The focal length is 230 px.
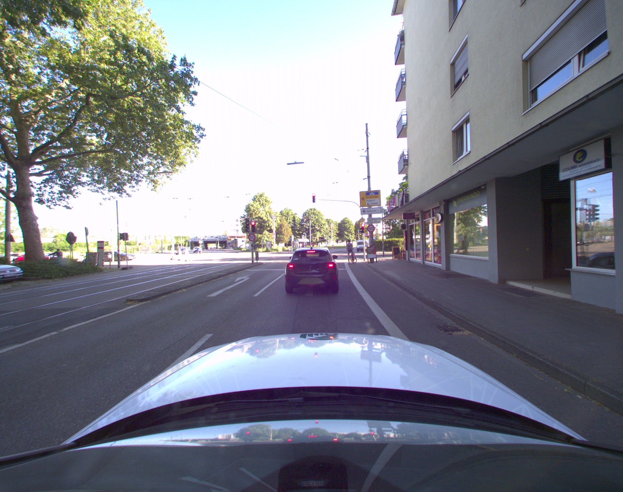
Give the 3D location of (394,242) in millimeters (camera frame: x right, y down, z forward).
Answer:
(12148, -357, 36250)

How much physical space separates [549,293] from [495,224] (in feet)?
7.79

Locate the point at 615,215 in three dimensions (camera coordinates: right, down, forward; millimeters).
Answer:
(5144, -495, 4001)

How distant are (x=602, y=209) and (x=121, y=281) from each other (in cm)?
1605

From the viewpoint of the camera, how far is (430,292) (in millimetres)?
6495

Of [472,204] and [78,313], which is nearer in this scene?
[78,313]

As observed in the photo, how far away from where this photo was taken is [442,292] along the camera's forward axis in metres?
6.42

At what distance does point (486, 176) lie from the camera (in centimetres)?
689

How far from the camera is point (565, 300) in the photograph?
482 centimetres

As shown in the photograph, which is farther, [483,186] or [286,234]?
[286,234]

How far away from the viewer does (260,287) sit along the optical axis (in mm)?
8420

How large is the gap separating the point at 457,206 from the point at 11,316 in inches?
543

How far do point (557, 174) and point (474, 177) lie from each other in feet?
7.09

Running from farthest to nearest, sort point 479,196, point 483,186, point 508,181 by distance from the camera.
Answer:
point 479,196 > point 483,186 > point 508,181

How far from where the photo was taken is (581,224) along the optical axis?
4.74 m

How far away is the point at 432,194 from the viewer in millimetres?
9366

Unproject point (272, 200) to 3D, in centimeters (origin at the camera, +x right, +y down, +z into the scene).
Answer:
(-1141, -1128, 6088)

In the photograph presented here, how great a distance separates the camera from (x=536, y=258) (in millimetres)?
6919

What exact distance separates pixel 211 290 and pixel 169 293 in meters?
1.22

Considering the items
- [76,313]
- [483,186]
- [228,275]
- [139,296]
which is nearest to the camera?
[76,313]

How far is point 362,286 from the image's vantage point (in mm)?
8256

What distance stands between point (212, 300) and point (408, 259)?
1398 centimetres

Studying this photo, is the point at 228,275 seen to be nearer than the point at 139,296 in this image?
No
